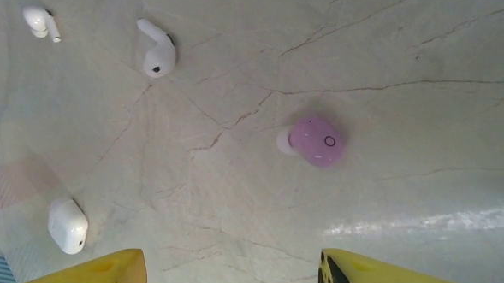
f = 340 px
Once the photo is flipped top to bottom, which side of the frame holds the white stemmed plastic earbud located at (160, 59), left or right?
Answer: left
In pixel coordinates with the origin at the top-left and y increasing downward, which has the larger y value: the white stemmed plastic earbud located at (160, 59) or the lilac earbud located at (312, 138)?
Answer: the lilac earbud
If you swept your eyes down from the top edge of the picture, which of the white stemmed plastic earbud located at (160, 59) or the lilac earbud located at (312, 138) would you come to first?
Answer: the white stemmed plastic earbud
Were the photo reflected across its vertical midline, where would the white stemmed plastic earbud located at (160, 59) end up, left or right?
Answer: right
